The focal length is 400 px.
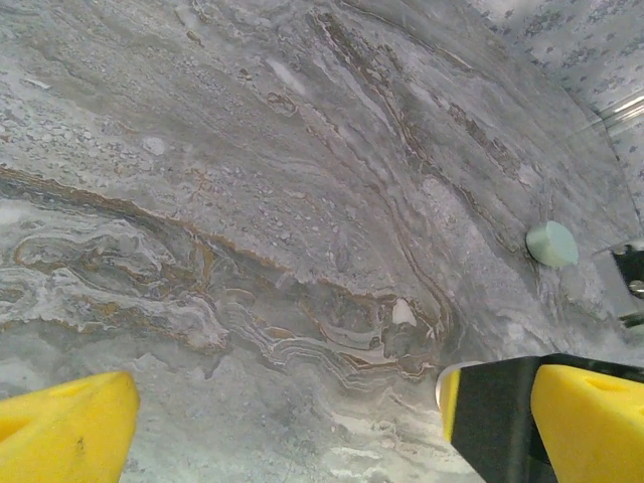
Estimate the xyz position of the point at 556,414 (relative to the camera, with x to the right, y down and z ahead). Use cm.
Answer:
(4.9, 3.7, 8.4)

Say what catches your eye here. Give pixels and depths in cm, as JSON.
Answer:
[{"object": "pale green case", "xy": [551, 244], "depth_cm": 37.3}]

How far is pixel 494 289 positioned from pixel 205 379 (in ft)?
0.831

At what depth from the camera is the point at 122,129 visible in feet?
0.631

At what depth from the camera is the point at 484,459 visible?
0.556ft

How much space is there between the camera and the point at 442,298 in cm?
29.1

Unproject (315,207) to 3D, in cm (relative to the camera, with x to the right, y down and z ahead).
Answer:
(-0.7, -2.1, 24.8)

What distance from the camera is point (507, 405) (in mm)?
165

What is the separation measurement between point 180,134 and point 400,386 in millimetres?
194

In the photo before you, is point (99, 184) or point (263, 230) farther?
point (263, 230)

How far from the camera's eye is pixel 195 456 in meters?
0.164

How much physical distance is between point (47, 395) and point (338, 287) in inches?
6.78

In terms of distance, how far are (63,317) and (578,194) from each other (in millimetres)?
583

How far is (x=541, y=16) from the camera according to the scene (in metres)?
0.567

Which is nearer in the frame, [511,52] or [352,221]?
[352,221]

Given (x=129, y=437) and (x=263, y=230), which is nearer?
(x=129, y=437)

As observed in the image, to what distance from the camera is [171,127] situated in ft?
0.683

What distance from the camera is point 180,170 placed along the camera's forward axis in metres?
0.203
